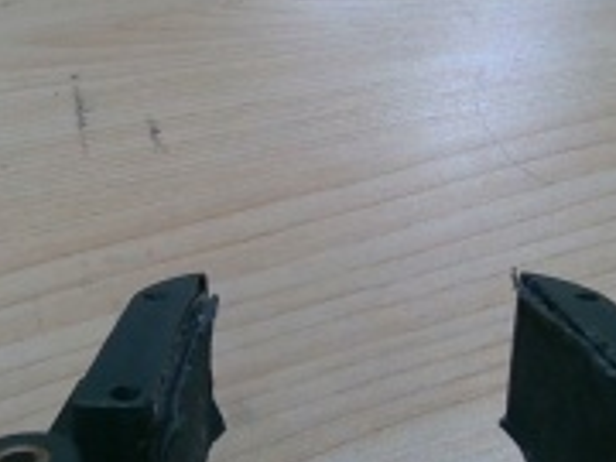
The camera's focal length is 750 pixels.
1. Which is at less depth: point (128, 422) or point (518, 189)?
Point (128, 422).
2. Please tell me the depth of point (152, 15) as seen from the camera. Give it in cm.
27.2 cm.
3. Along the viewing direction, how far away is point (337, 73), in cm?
24.7 cm.
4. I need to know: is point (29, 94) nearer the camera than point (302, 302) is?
No.
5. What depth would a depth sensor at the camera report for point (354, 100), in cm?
23.8 cm.
